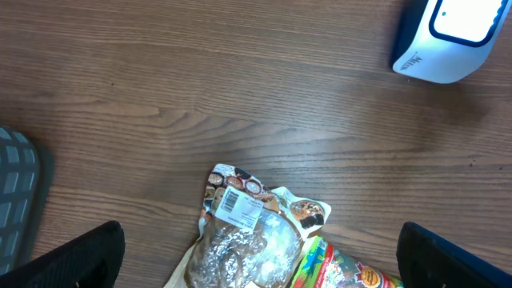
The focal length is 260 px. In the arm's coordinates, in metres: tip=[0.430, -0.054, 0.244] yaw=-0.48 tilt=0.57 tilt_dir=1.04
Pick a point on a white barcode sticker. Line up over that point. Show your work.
White barcode sticker: at (238, 210)
Spot straight below the gripper: (251, 192)
Error right in the image ≈ -0.014 m
Error up in the image ≈ -0.021 m
Image right, in the arm's axes = (cos(yaw), sin(yaw)) = (cos(-0.48), sin(-0.48)) = (0.887, -0.462)
Image up, in the arm's axes = (-sin(yaw), cos(yaw)) = (0.462, 0.887)
Move = error right × image right + error up × image up = -0.014 × (0.887, -0.462) + (-0.021) × (0.462, 0.887) = (-0.022, -0.012) m
Target = tip + move = (0.430, -0.054) + (-0.022, -0.012) = (0.408, -0.066) m
Distance to move = √((-0.022)² + (-0.012)²) = 0.025 m
Lined up before the move (within 0.02 m)? 0.025 ≥ 0.02, so no
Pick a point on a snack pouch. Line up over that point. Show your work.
Snack pouch: at (262, 223)
Spot straight below the gripper: (251, 192)
Error right in the image ≈ 0.013 m
Error up in the image ≈ -0.035 m
Image right, in the arm's axes = (cos(yaw), sin(yaw)) = (cos(-0.48), sin(-0.48)) = (0.887, -0.462)
Image up, in the arm's axes = (-sin(yaw), cos(yaw)) = (0.462, 0.887)
Move = error right × image right + error up × image up = 0.013 × (0.887, -0.462) + (-0.035) × (0.462, 0.887) = (-0.005, -0.037) m
Target = tip + move = (0.430, -0.054) + (-0.005, -0.037) = (0.425, -0.091) m
Distance to move = √((-0.005)² + (-0.037)²) = 0.037 m
Lined up before the move (within 0.02 m)? 0.037 ≥ 0.02, so no
